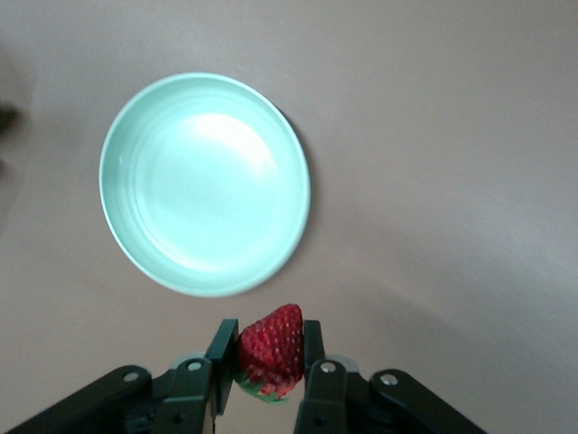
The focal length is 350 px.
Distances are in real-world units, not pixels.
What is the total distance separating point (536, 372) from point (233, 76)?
387 mm

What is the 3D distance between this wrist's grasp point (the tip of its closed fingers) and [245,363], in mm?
29

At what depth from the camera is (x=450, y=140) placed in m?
0.298

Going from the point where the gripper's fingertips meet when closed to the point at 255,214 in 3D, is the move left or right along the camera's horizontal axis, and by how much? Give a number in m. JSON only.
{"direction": "left", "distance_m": 0.024}

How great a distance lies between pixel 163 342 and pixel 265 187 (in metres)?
0.203

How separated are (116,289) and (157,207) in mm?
108

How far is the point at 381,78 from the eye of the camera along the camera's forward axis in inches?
11.75

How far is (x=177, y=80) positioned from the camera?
0.302 metres

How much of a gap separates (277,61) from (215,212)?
0.489ft

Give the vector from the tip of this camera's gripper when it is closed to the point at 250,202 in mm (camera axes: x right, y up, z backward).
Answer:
(-28, 80, -163)

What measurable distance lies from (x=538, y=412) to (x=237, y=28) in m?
0.447

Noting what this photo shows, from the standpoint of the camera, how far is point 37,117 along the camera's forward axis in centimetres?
35.5

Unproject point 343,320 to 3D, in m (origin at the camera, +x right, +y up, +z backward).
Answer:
(0.050, -0.096, -0.338)

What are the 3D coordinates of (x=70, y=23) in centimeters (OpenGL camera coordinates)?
(-21.2, 18.9, -33.4)

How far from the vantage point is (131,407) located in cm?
10.3

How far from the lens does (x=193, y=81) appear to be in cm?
30.4

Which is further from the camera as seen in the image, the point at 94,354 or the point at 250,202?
the point at 94,354

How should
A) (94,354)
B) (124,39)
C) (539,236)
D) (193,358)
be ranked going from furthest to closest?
(94,354) > (124,39) > (539,236) > (193,358)

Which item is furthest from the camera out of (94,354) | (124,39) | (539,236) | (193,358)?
(94,354)

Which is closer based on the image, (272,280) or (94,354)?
(272,280)

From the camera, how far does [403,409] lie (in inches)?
3.78

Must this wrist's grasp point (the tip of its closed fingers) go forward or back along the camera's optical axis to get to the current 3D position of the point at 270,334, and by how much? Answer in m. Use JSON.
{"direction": "back", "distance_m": 0.024}

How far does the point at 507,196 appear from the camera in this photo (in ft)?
0.979

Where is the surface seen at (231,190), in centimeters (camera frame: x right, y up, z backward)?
(-5.6, 2.9, -32.9)

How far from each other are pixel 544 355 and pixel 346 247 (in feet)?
0.667

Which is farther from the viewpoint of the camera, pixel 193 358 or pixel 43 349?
pixel 43 349

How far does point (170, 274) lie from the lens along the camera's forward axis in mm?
338
